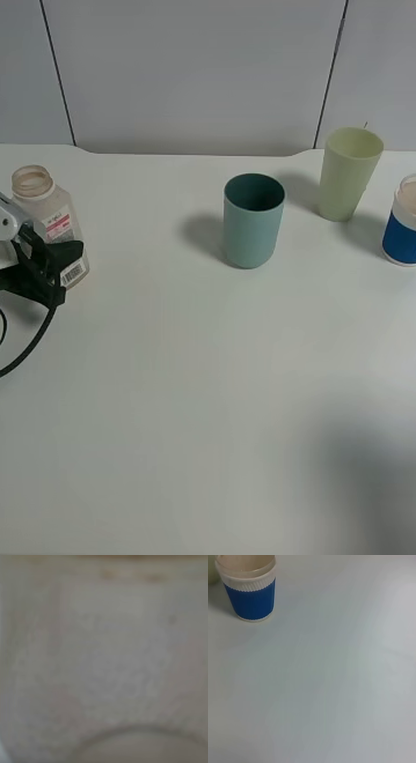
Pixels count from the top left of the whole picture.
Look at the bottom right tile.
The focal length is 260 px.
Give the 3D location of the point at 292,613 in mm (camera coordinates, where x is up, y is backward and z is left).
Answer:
(73, -417, 32)

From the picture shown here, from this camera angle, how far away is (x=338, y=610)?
42.7 centimetres

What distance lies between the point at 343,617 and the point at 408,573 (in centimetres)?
17.2

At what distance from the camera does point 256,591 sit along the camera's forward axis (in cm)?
34.1

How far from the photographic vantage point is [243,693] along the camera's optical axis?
34.1 cm

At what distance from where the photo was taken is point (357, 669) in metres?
0.370

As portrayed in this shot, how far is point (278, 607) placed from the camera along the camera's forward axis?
0.421 metres

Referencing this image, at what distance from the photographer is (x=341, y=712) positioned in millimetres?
337

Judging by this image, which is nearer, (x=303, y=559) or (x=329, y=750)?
(x=329, y=750)

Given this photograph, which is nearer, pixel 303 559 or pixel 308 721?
pixel 308 721

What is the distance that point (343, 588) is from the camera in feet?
1.488

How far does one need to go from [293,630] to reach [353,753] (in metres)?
0.193

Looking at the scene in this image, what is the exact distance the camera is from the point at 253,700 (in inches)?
13.26

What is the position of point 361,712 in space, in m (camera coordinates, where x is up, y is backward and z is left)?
(-0.068, -0.339, -0.064)

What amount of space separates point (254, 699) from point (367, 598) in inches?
9.93

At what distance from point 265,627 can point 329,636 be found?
9.8 cm
